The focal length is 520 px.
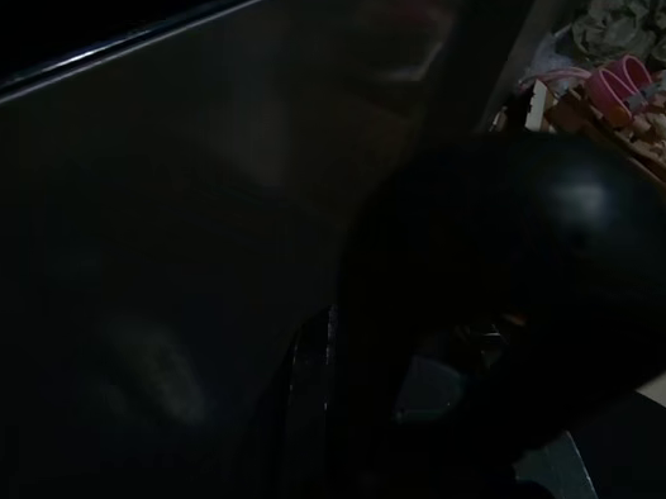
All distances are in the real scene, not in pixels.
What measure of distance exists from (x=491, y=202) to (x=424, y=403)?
0.107 feet

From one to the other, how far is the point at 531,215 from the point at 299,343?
4.6 cm

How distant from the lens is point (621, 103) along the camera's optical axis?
922 millimetres

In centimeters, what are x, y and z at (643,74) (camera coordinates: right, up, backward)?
(64.7, 36.5, -104.3)

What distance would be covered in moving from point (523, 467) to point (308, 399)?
2.9 cm

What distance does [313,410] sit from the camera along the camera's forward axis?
0.070m

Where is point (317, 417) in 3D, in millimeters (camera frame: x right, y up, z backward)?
(-2, -22, -70)

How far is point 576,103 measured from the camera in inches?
38.39

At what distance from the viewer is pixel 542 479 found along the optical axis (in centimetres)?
6.3

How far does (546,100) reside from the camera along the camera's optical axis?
3.384 ft

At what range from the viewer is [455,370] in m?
0.070

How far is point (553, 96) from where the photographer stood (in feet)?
3.426

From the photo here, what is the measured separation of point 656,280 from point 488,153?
0.019 metres

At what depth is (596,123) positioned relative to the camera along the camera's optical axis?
3.179 ft

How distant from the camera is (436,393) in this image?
0.220 ft

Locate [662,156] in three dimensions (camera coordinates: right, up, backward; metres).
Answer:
(0.646, 0.182, -0.983)

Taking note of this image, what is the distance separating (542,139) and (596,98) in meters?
1.053
